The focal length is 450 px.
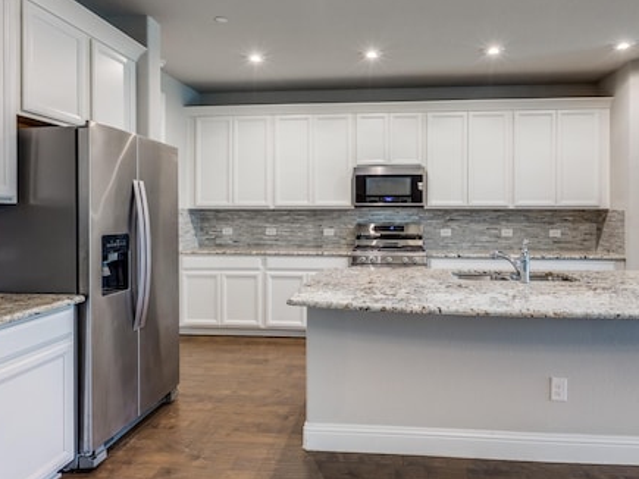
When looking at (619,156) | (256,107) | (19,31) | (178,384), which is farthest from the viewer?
(256,107)

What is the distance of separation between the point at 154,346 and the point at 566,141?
4090 mm

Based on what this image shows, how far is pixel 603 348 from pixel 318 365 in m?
1.48

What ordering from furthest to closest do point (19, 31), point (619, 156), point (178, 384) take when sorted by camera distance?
point (619, 156), point (178, 384), point (19, 31)

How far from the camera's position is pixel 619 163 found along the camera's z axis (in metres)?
4.07

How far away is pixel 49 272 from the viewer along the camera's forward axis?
234 centimetres

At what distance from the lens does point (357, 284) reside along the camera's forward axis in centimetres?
249

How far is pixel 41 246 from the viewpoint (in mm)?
2347

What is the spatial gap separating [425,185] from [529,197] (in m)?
1.06

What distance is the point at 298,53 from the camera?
3852 mm

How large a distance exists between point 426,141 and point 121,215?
3.12m

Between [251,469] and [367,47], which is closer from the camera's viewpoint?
[251,469]

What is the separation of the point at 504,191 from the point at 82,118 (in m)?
3.72

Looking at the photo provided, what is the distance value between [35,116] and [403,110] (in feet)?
10.7

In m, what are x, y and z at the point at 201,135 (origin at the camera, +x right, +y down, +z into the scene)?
(-1.25, -1.13, 4.94)

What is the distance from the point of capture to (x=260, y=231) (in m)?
5.22

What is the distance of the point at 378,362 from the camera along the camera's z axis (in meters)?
2.46

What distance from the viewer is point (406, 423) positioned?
8.05 feet

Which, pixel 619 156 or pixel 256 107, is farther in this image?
pixel 256 107

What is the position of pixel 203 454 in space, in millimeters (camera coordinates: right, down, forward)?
(-603, 1134, 2548)

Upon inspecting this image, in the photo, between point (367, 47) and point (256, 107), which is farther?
point (256, 107)

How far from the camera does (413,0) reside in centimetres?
278

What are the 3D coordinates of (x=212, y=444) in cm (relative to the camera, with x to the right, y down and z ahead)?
(-58, 112, 265)
